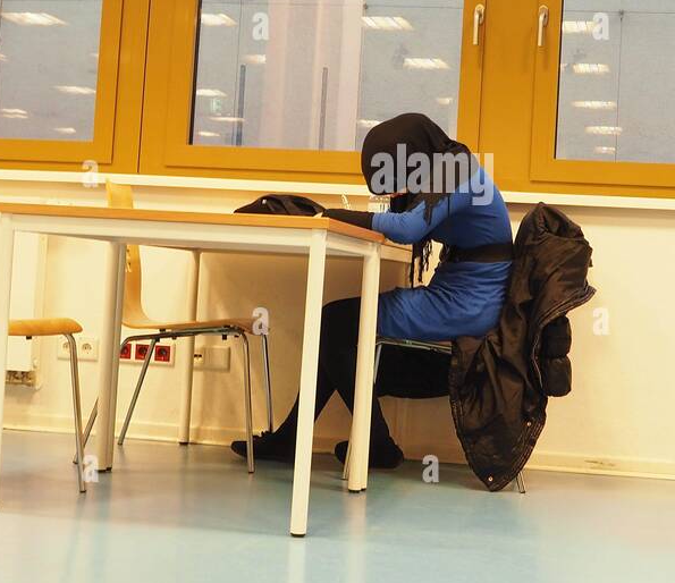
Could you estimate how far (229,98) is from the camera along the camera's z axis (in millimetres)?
4514

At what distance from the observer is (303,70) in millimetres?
4452

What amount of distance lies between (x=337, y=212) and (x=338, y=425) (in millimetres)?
1011

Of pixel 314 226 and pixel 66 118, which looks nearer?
pixel 314 226

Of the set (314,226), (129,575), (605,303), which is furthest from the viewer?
(605,303)

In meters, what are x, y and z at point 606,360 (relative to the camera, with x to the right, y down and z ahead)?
(0.91, 0.23, 4.06)

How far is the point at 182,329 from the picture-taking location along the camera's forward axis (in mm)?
3691

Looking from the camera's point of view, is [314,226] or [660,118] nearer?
[314,226]

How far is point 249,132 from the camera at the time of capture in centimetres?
448

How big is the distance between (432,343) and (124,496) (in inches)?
40.9

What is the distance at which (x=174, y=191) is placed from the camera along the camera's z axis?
4.41 meters

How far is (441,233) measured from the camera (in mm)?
3664

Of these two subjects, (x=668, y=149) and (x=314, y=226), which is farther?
(x=668, y=149)

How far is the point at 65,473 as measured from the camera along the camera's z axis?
11.6ft

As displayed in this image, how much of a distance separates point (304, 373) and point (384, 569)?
0.54 m

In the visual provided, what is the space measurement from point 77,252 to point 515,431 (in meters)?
1.81

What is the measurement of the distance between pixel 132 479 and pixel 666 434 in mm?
1767

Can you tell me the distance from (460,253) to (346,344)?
469mm

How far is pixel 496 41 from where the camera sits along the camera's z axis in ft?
13.9

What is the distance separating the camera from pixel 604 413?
4.07 meters

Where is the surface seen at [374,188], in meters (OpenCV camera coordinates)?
(0.12, -0.31, 3.69)

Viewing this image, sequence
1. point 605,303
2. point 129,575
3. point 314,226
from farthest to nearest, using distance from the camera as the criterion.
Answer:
1. point 605,303
2. point 314,226
3. point 129,575

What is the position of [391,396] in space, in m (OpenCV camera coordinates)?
(0.18, 0.35, 4.06)
